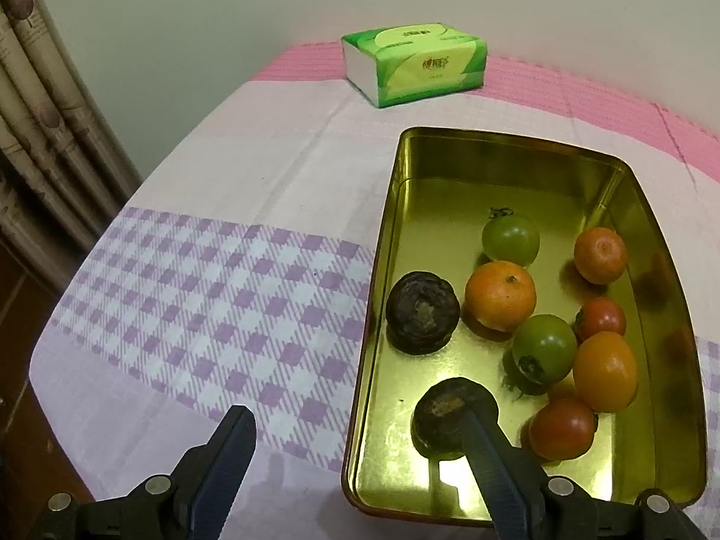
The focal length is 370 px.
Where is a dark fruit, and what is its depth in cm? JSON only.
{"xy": [423, 310], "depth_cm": 18.6}
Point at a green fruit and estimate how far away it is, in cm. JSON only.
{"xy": [509, 237], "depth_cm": 19.9}
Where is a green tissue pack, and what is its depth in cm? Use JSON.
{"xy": [407, 63], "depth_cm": 29.2}
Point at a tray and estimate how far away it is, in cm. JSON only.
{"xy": [450, 175], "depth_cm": 25.9}
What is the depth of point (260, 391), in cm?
19.9
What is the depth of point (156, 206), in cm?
29.5
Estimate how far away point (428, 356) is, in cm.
19.9
